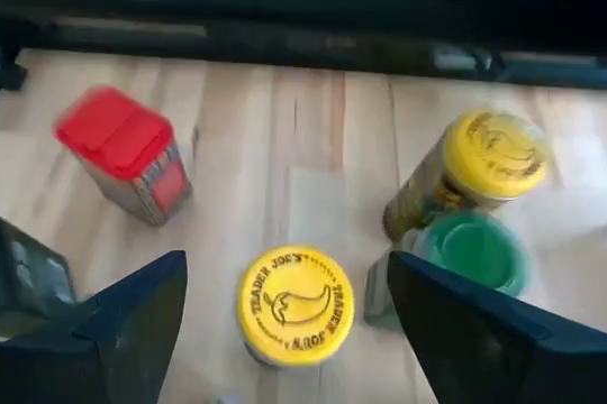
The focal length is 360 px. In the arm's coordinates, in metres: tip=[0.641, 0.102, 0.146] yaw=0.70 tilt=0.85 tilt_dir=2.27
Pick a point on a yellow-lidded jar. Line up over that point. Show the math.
Yellow-lidded jar: pixel (295, 303)
Spot straight below the gripper: (281, 295)
Offset right in the image ≈ 0.006 m
Offset up in the image ≈ -0.002 m
Image right, in the arm's axes = (cos(yaw), sin(yaw)) = (cos(0.70), sin(0.70)) = (0.765, 0.644)
Image up, in the arm's axes = (-sin(yaw), cos(yaw)) = (-0.644, 0.765)
Move = offset right · image right + offset up · image up = 0.006 · (0.765, 0.644) + (-0.002) · (-0.644, 0.765) = (0.006, 0.002) m
Goal = tip + move = (0.641, 0.102) + (0.006, 0.002) = (0.647, 0.104) m
Distance to move = √(0.006² + 0.002²) = 0.006 m
Lined up to begin with (within 0.02 m)? 0.006 < 0.02, so yes
